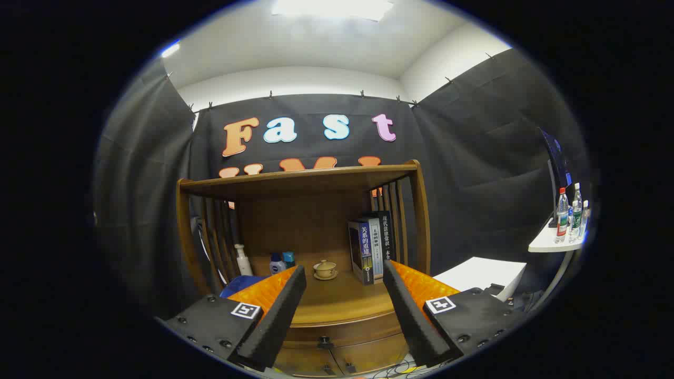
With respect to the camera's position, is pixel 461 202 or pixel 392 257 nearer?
pixel 392 257

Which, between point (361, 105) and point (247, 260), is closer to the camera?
point (247, 260)

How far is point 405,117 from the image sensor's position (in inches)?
60.69

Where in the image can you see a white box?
[481, 273]

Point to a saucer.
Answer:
[325,277]

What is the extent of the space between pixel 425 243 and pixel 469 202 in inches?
38.27

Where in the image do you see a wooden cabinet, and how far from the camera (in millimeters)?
(416, 211), 386 millimeters

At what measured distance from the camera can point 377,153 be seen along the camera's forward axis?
4.407 ft

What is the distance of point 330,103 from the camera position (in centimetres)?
133.4

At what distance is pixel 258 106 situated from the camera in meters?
1.15

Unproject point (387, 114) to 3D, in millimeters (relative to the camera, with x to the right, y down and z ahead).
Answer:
(456, -923, 1466)

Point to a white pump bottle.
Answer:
(243, 260)

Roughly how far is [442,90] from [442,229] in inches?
58.39

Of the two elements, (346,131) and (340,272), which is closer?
(340,272)

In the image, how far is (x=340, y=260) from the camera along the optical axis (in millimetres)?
676

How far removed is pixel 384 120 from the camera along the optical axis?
143.7cm

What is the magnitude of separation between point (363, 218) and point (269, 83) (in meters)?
1.87

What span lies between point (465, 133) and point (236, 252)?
1645mm

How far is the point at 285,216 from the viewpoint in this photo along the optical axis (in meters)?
0.66

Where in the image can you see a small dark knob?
[324,342]

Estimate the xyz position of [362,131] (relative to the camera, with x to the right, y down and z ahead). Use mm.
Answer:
(180, -633, 1353)

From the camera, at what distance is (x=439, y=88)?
1134 millimetres
